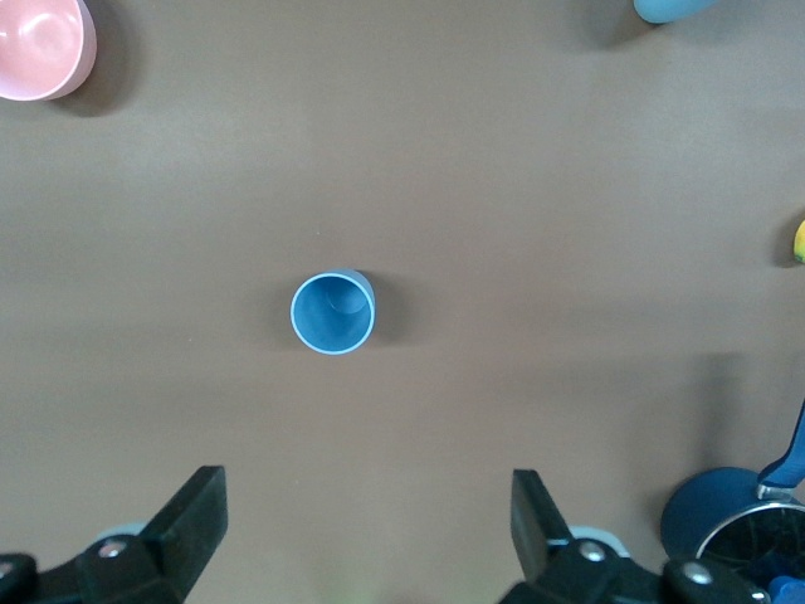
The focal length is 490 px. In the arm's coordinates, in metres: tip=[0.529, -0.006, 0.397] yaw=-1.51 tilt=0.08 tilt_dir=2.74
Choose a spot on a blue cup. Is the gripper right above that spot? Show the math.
Blue cup: pixel (333, 302)
Where the gripper would land: (404, 292)
Gap right in the image ≈ -0.080 m
Gap up in the image ≈ -0.009 m
Image right, in the arm's axes = (cos(yaw), sin(yaw)) = (cos(-1.51), sin(-1.51)) = (0.061, -0.998)
Image up, in the arm's axes = (-sin(yaw), cos(yaw)) = (0.998, 0.061)
Move = gap right · image right + gap up · image up = -0.080 · (0.061, -0.998) + (-0.009) · (0.998, 0.061) = (-0.014, 0.079) m
Goal = tip + move = (0.529, -0.006) + (-0.014, 0.079) = (0.515, 0.073) m
Length of the move = √((-0.014)² + 0.079²) = 0.080 m
Lined up (within 0.02 m)? 0.080 ≥ 0.02, so no
